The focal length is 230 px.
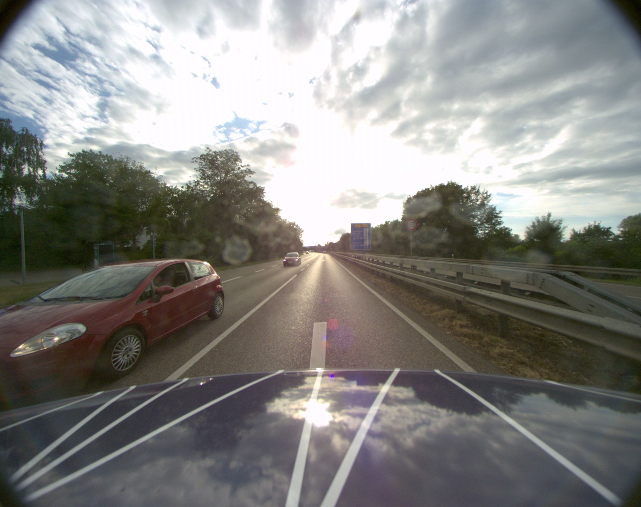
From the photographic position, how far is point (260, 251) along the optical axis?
45773mm

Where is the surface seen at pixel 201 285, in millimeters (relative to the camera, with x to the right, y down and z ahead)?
(-2603, 637, 4855)

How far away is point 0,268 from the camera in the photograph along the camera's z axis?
20.4 meters

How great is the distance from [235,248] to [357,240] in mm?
18166

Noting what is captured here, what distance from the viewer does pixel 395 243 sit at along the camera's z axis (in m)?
51.9

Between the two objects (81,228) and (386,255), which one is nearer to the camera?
(81,228)

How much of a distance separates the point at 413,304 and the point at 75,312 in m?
6.72

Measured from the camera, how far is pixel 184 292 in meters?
4.27

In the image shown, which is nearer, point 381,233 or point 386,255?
point 386,255

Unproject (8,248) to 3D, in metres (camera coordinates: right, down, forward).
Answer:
(-29.04, -0.70, 20.88)

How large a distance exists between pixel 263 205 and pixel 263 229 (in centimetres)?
533

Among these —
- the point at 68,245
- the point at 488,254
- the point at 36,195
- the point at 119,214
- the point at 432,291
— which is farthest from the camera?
the point at 488,254

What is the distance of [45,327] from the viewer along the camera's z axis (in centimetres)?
254

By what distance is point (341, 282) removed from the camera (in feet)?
37.5

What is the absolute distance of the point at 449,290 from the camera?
17.0 ft

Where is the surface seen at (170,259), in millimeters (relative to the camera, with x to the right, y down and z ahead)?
(-14093, 291, 20960)

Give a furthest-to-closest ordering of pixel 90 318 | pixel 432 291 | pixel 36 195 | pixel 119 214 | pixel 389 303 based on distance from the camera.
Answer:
pixel 119 214, pixel 36 195, pixel 389 303, pixel 432 291, pixel 90 318

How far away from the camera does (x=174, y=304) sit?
3.86 m

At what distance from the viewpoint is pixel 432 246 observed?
119 feet

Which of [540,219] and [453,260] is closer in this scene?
[453,260]

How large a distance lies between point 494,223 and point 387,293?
28.4 m

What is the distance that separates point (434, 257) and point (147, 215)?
49.2 meters

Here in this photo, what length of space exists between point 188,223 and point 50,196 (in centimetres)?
2837
